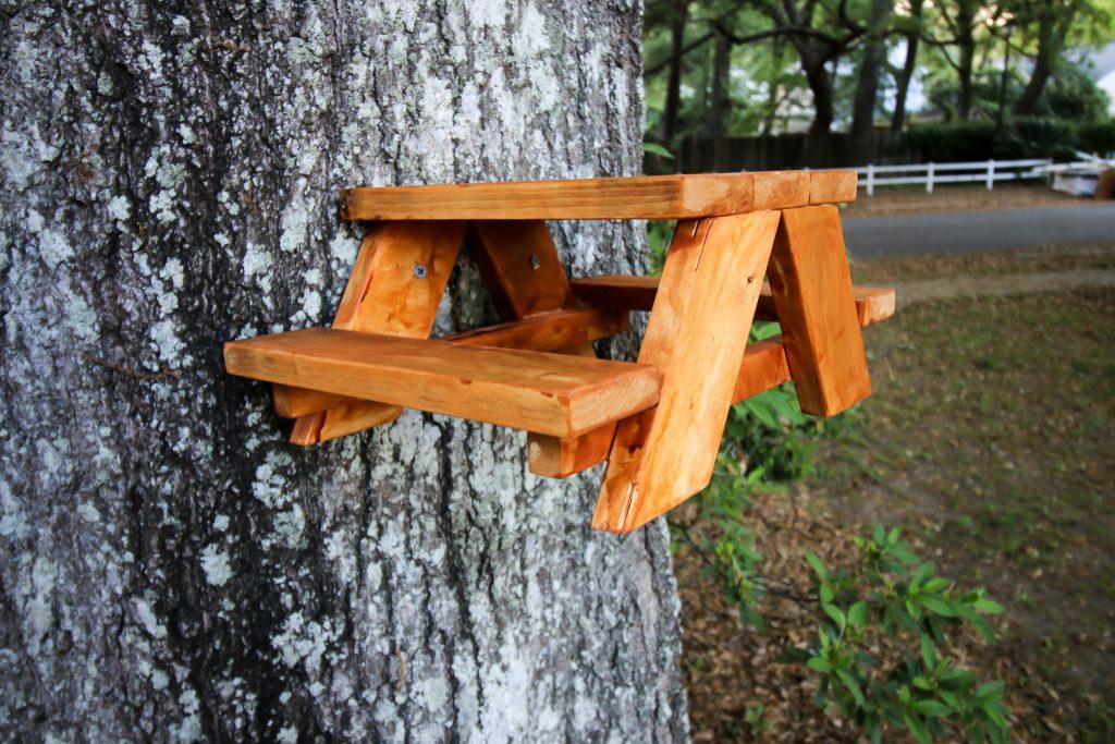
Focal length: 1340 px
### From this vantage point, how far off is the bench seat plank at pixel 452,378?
0.570 m.

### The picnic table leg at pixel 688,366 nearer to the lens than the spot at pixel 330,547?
Yes.

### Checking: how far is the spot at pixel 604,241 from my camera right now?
0.834 m.

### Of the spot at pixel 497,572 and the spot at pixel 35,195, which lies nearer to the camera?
The spot at pixel 35,195.

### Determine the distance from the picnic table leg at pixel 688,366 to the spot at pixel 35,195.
0.332 m.

